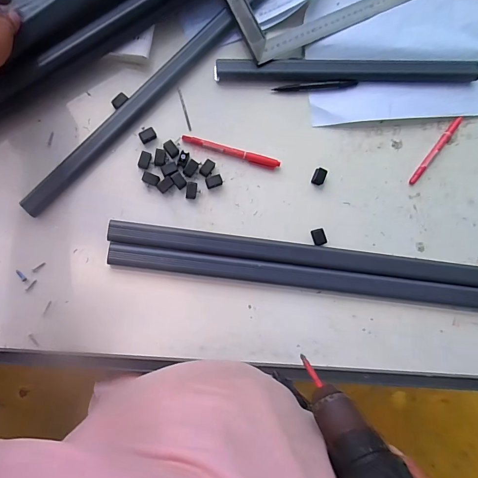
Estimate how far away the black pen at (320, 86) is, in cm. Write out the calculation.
Edge pixels: (271, 89), (358, 83)
Physical span parallel to the image plane ≈ 12.3 cm
Apparent span = √((358 - 271)² + (89 - 83)²) = 87 px
Focal length ≈ 340 px
Distance from the camera = focal length · physical span / apparent span = 340 · 12.3 / 87 = 48.1 cm
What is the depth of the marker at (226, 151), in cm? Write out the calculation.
Edge pixels: (180, 138), (280, 166)
Physical span parallel to the image plane ≈ 14.2 cm
Apparent span = √((280 - 180)² + (166 - 138)²) = 104 px
Distance from the camera = focal length · physical span / apparent span = 340 · 14.2 / 104 = 46.4 cm
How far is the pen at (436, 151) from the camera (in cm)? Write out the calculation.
Edge pixels: (461, 117), (410, 185)
Physical span parallel to the image plane ≈ 12.1 cm
Apparent span = √((461 - 410)² + (185 - 117)²) = 85 px
Distance from the camera = focal length · physical span / apparent span = 340 · 12.1 / 85 = 48.4 cm
